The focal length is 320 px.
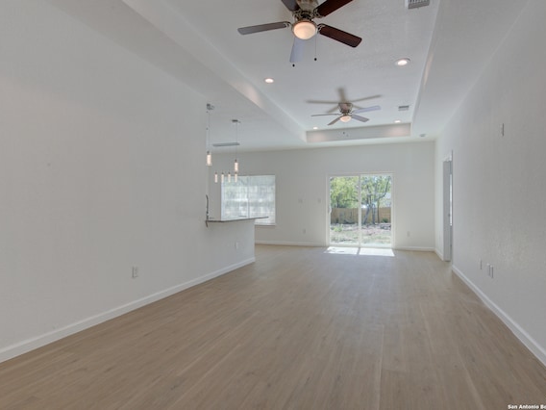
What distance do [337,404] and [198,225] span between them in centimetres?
332

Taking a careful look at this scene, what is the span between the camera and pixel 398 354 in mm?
2391

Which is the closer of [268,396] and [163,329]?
[268,396]

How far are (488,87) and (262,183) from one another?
6.55m

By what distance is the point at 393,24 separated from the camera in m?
3.25

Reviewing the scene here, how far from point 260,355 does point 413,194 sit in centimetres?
673

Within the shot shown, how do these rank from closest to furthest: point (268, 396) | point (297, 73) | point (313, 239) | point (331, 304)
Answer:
point (268, 396) < point (331, 304) < point (297, 73) < point (313, 239)

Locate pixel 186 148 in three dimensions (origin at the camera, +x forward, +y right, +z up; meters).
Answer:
(4.41, -1.19, 0.78)

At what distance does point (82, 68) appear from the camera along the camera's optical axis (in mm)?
2934

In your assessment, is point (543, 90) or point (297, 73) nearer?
point (543, 90)

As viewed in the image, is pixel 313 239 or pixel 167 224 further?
pixel 313 239

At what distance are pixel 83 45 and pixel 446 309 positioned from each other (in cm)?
447

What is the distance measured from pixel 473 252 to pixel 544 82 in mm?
2576

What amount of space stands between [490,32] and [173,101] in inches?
138

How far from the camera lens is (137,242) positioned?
3.57 meters

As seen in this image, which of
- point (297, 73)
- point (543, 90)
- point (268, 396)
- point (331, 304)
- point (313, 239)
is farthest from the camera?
point (313, 239)

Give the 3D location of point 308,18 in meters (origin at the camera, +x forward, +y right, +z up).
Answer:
(2.77, 0.31, 1.63)

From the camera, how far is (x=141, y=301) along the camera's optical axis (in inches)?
142

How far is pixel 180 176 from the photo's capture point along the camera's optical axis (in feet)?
14.1

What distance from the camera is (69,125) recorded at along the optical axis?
9.32 ft

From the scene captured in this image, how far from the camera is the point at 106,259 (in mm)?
3184

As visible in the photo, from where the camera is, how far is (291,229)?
900 cm

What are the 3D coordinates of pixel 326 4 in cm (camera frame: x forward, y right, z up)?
(254, 43, 161)
